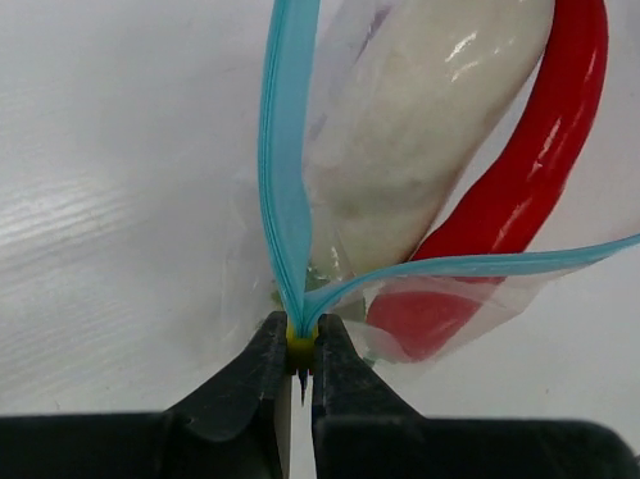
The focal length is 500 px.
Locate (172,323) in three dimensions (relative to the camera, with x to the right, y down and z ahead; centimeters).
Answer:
(-7.1, 4.1, 24.1)

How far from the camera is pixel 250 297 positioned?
25.3 centimetres

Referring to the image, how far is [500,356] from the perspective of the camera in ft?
0.983

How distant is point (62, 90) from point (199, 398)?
7.73 inches

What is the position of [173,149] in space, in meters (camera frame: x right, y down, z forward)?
(-0.070, -0.043, 0.243)

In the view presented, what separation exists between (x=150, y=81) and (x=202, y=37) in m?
0.033

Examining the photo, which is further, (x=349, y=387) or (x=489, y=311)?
(x=489, y=311)

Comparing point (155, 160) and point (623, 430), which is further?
point (623, 430)

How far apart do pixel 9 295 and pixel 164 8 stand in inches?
5.89

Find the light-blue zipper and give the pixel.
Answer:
(277, 146)

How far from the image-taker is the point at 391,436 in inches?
1.29

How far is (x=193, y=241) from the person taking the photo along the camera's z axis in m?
0.245

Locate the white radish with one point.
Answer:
[437, 108]

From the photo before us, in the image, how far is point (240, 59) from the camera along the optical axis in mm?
253

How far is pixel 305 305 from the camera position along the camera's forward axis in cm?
12.8

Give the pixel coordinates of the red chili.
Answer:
[527,185]

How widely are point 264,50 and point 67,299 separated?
0.150 metres

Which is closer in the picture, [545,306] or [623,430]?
[545,306]

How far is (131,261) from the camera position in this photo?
0.774 ft

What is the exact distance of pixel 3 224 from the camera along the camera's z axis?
220mm
